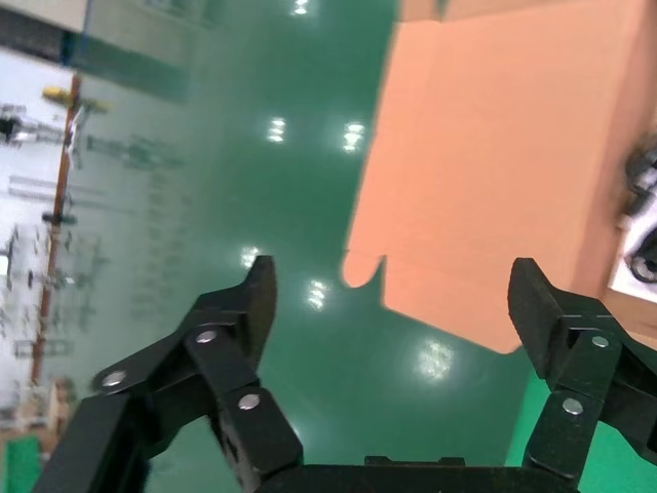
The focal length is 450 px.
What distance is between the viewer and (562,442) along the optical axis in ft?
0.253

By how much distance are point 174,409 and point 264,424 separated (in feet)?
0.113

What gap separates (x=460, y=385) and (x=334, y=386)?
0.162 metres

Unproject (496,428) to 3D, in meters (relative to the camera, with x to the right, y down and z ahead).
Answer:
(0.136, 0.147, 0.347)

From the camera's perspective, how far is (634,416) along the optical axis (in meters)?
0.100

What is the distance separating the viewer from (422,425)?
0.400m

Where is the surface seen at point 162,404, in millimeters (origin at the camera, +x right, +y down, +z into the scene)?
(-38, 36, 106)

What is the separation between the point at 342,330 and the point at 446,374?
0.458ft

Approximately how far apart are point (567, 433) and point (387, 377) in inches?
14.55

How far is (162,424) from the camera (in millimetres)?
108

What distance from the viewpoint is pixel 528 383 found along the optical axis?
1.086 feet

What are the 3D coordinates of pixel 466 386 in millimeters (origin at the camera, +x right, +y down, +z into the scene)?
(118, 120, 370)

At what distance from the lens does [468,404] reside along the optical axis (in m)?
0.368

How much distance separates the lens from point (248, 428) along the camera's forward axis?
0.276 feet

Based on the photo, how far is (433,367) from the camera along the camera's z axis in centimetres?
39.7

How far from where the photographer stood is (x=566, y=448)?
0.248ft
